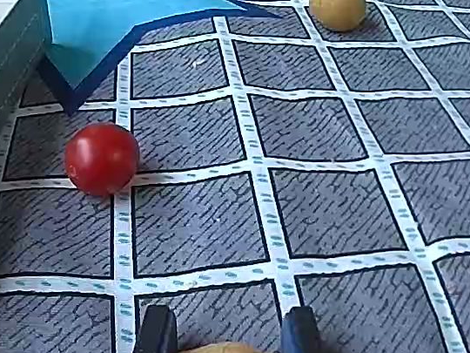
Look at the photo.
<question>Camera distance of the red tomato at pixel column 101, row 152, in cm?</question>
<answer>15.1 centimeters</answer>
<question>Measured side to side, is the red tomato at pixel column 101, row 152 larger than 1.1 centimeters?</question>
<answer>Yes</answer>
